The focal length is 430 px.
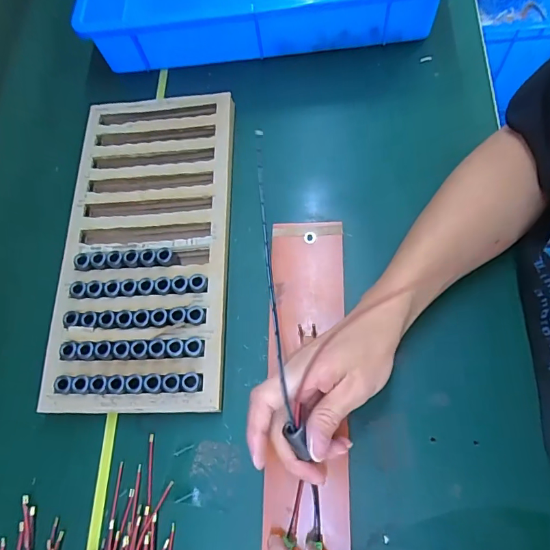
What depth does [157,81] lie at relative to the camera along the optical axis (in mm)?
564

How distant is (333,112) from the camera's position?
0.51m

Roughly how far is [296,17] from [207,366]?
387 mm

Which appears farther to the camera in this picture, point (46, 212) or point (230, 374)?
point (46, 212)

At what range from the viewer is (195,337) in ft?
1.30

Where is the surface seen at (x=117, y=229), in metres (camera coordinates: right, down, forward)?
(-0.171, -0.048, 0.456)

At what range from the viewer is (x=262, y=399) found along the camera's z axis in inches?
11.80

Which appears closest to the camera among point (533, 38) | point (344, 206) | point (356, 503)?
point (356, 503)

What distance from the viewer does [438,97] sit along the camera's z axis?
0.50m

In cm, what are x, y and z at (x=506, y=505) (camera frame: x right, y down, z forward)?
(18.6, 18.6, 34.3)

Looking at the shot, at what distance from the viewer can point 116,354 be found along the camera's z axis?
394 millimetres

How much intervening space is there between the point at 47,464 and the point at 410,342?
1.183 feet

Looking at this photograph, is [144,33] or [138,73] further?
[138,73]

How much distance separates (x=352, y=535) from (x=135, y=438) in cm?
20.9

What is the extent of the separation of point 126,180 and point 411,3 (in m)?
0.36

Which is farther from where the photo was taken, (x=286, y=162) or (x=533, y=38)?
(x=533, y=38)

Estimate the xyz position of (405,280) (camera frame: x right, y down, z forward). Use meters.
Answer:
(0.107, 0.005, 0.353)

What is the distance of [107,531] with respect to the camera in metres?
0.36

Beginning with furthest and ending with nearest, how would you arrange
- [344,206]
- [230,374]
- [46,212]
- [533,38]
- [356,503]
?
[533,38] → [46,212] → [344,206] → [230,374] → [356,503]

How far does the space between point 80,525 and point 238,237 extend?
31.3 centimetres

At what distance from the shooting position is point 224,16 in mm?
464

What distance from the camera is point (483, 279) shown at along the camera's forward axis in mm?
393

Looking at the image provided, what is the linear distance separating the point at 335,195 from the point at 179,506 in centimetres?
34.5
